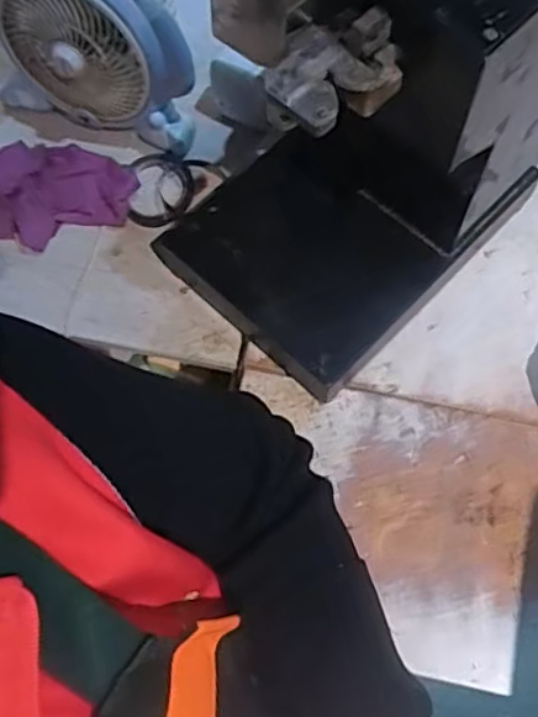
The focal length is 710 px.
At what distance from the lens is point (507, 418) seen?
0.75 m

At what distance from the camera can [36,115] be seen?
91.9cm

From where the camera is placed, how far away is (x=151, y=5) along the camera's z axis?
75.8cm

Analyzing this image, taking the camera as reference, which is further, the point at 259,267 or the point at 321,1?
the point at 259,267

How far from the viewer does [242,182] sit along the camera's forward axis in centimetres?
79.7

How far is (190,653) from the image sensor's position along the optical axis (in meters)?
0.32

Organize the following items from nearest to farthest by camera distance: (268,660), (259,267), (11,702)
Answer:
(11,702) → (268,660) → (259,267)

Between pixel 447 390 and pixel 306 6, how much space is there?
414mm

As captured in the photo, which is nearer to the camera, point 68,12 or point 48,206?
point 68,12

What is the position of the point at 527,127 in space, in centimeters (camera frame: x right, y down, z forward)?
(23.2, -20.8, 64.0)

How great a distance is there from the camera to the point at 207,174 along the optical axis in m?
0.88

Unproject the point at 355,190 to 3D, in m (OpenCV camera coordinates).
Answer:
(0.096, -0.186, 0.790)

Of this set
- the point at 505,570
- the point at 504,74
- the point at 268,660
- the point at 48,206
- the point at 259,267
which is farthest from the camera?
the point at 48,206

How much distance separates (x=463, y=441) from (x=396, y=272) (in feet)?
0.62

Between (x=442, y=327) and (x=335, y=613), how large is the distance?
464 mm

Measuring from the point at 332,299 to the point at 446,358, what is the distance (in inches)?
5.75

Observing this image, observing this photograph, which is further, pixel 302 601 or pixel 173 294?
pixel 173 294

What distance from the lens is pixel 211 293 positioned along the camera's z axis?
78.4cm

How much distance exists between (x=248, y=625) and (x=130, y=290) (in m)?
0.51

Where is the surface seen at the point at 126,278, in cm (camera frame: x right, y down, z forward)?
(-16.6, -9.4, 83.1)

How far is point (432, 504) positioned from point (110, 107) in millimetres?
585

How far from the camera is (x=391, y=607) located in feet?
2.24

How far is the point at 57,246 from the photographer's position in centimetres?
84.5
